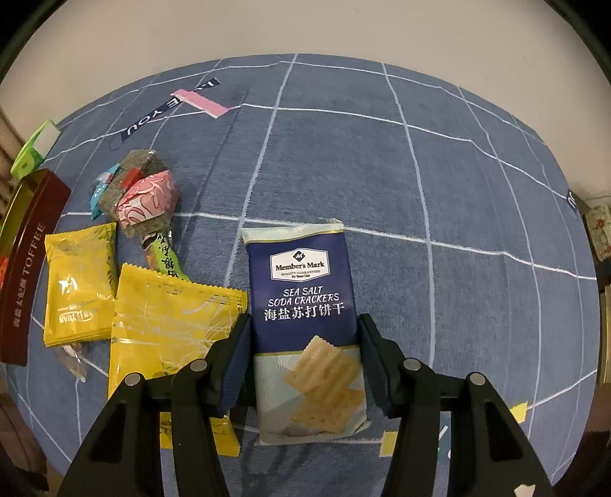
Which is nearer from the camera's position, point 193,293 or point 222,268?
point 193,293

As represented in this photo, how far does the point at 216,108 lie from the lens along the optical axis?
0.643ft

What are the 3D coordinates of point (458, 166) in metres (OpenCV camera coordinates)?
(0.142, -0.086, 0.170)

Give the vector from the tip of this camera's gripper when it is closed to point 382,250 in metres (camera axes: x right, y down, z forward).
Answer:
(0.047, -0.042, 0.011)

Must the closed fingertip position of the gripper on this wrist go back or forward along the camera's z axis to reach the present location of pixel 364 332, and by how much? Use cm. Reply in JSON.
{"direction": "back", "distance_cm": 3.1}

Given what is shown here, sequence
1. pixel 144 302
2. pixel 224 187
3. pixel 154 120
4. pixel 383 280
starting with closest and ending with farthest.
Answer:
pixel 144 302 → pixel 383 280 → pixel 224 187 → pixel 154 120

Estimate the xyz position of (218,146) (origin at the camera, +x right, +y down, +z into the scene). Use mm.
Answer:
(-73, -95, 173)

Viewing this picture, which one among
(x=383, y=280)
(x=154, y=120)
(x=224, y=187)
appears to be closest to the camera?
(x=383, y=280)

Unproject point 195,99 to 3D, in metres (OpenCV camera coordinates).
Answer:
(-0.128, -0.188, 0.208)

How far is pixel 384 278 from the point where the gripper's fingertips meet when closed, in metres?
0.053

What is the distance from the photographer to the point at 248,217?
14.9cm

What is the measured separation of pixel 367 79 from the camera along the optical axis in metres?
0.219

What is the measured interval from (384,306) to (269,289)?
0.216ft

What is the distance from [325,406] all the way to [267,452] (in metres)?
0.051

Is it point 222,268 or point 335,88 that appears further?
point 335,88

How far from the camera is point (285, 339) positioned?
0.103m

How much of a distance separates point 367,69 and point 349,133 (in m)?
0.165

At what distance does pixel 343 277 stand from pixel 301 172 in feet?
0.287

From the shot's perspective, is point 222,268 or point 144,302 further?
point 222,268

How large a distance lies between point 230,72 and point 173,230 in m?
0.246

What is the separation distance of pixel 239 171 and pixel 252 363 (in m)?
0.131

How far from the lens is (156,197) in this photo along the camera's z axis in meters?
0.115

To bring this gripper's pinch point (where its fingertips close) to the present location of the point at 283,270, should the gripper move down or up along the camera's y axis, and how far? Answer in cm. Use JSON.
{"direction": "up", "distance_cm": 3.1}

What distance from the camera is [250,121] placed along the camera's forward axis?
185mm

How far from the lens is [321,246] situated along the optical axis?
121 mm

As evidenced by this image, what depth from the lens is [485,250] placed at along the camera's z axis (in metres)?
0.141

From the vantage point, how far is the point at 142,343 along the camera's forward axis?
0.087 metres
